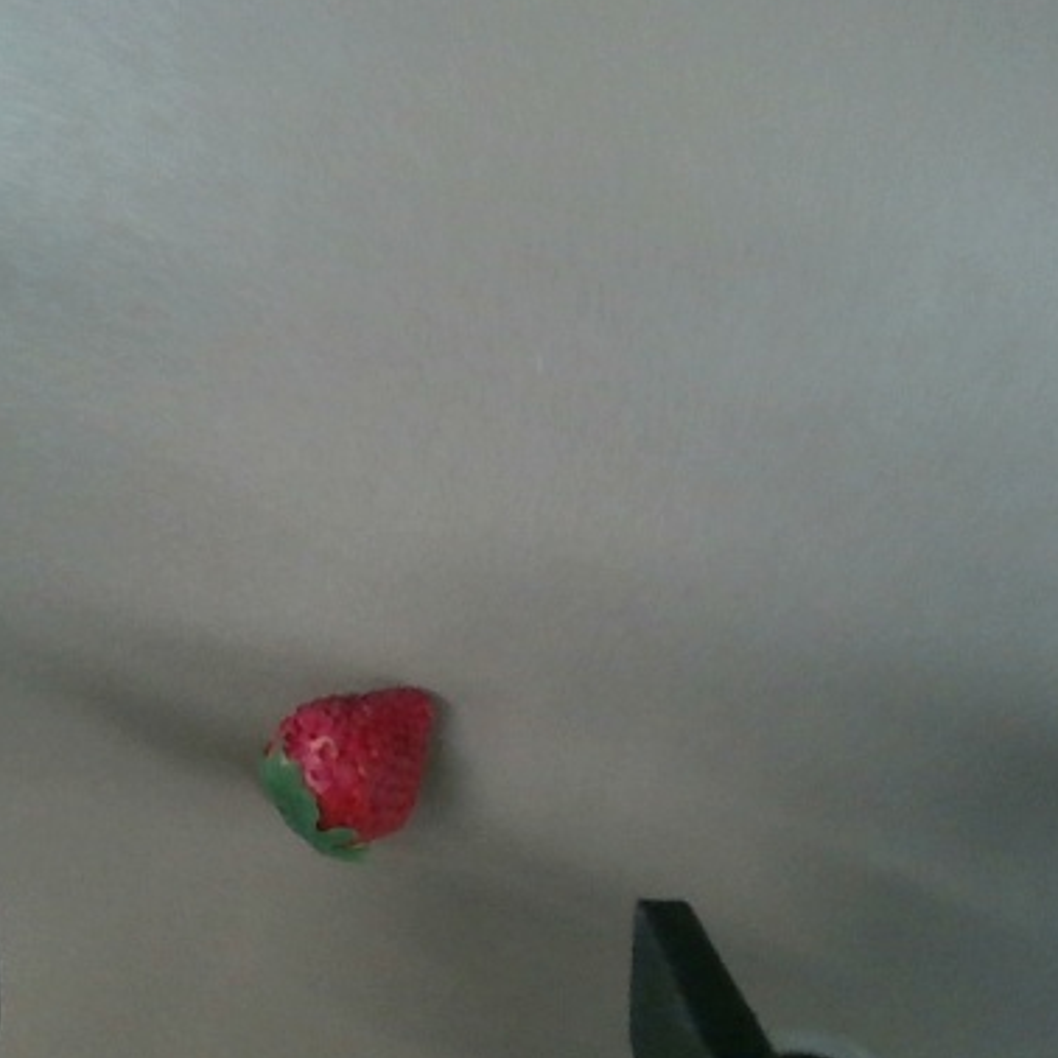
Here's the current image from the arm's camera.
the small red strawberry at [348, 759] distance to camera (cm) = 20.5
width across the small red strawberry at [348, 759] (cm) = 3.0
